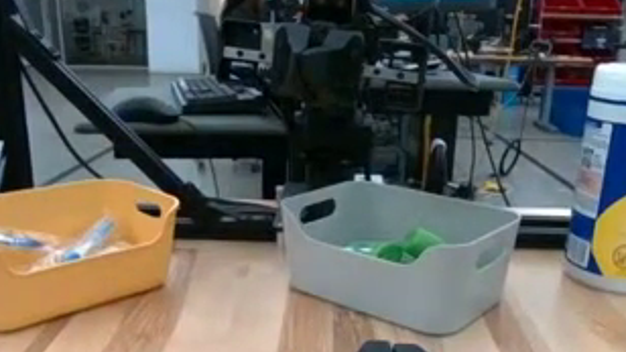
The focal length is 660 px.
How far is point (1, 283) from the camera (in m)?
0.50
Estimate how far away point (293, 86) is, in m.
0.55
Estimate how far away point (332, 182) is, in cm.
74.9
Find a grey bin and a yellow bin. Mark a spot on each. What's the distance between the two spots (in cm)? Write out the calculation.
Grey bin: at (431, 294), depth ~ 53.4 cm
Yellow bin: at (1, 296), depth ~ 50.8 cm
Gap in the image plane ~ 33.8 cm
Depth gap = 53.4 - 50.8 = 2.6 cm
Straight-line distance = sqrt(gap in the image plane**2 + depth gap**2) = sqrt(33.8**2 + 2.6**2) = 33.9 cm
